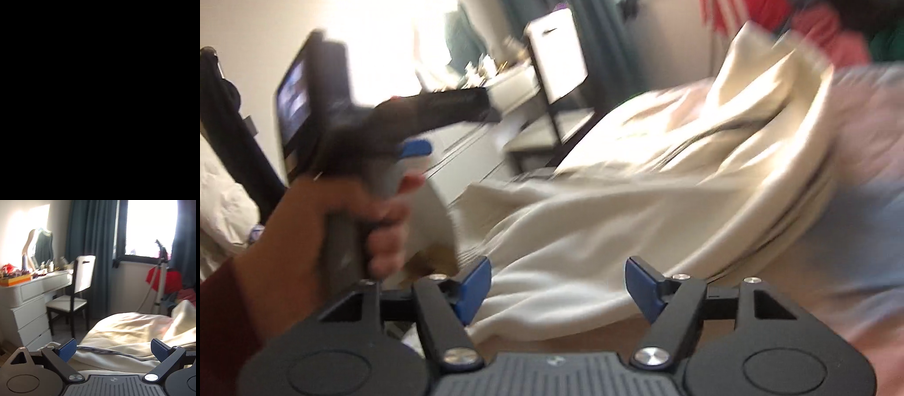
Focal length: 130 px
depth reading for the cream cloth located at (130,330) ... 518mm
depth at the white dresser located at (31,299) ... 999mm
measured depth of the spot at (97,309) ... 1966mm
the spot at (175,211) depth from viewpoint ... 1270mm
